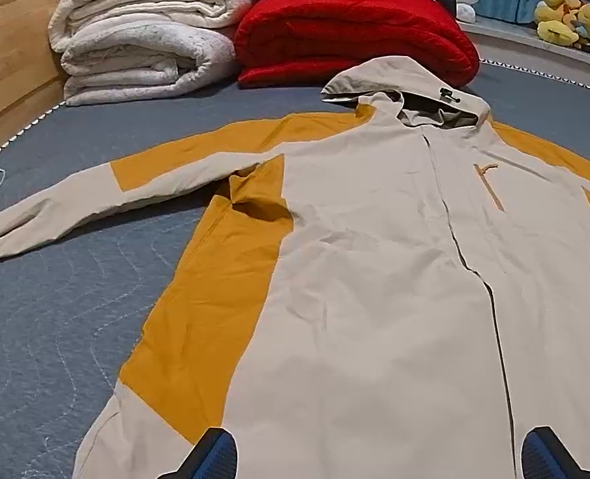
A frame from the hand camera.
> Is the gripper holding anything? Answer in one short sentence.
No, its fingers are apart with nothing gripped between them.
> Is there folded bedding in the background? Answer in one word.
Yes
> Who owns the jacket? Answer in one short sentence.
I can't tell from the photo who owns it.
> If I drew a straight line from the spot at pixel (x=70, y=202) to the spot at pixel (x=474, y=386), how long would it be, in cm? A rough figure will do.
58 cm.
> Using depth, how far is the red quilt seen at (x=353, y=35) from the spot at pixel (x=390, y=116), in cm? A rough figure will do.
31 cm.
> Estimate how far from the lens the hooded jacket seen at (x=382, y=300) is. Report lengths in cm. A rough figure will do.
33 cm.
